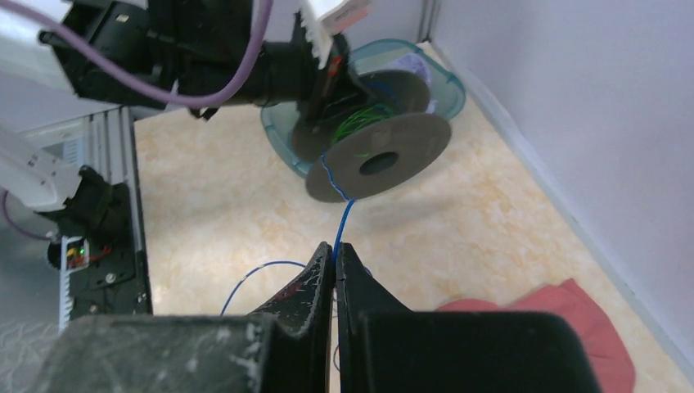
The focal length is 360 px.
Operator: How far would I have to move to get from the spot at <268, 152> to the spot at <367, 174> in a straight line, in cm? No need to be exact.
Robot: About 31 centimeters.
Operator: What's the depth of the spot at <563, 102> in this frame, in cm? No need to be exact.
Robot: About 60 centimeters.
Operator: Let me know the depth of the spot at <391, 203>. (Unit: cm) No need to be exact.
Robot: About 64 centimeters.
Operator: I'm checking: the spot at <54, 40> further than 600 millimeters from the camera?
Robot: Nope.
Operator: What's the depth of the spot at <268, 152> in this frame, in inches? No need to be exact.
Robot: About 28 inches.
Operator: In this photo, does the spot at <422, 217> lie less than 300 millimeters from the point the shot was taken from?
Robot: Nope.
